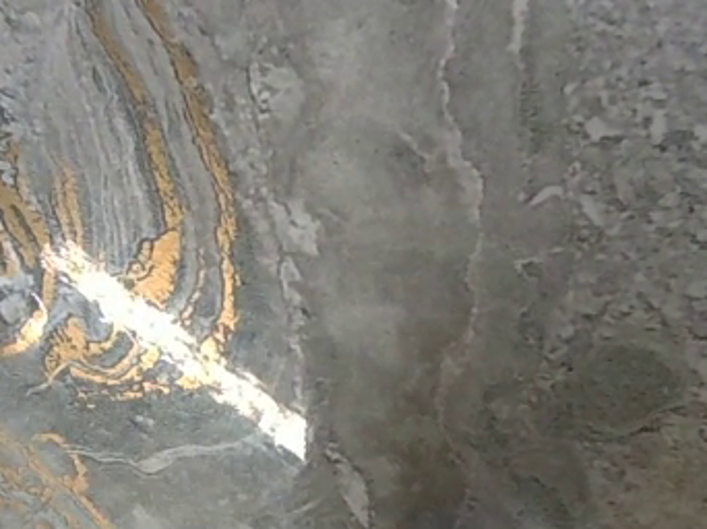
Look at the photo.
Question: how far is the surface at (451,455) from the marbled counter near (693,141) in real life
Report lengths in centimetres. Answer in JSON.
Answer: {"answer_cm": 4.4}

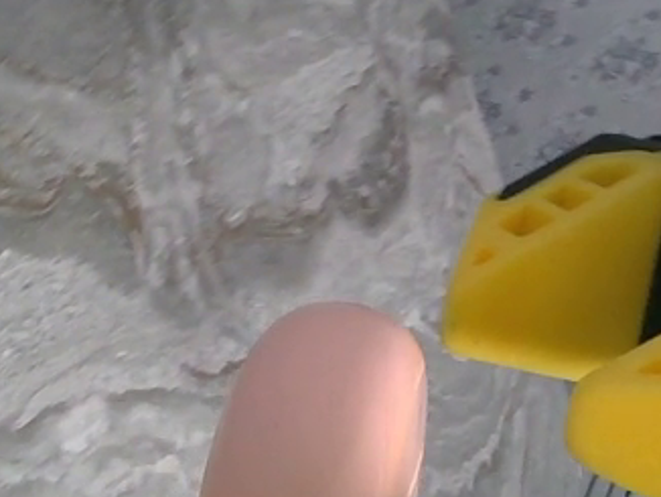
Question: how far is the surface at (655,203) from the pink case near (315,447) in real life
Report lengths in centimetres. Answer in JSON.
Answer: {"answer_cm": 12.9}

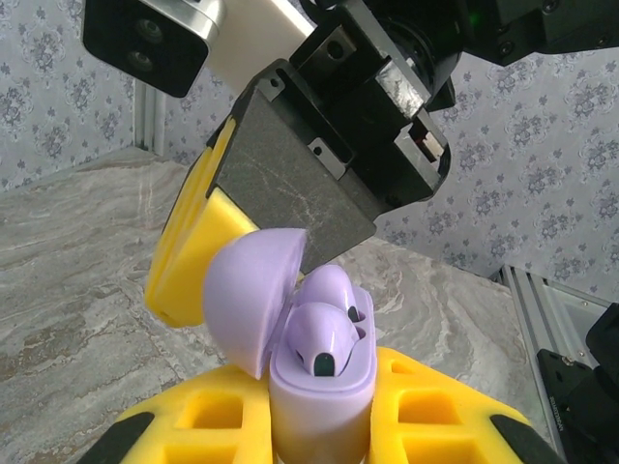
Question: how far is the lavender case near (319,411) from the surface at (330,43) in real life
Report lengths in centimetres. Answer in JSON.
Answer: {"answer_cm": 10.7}

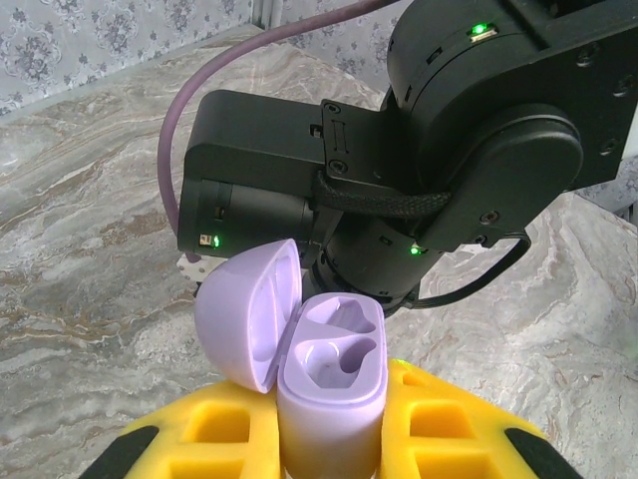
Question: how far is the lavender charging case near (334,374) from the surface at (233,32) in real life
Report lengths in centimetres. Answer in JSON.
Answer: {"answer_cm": 73.3}

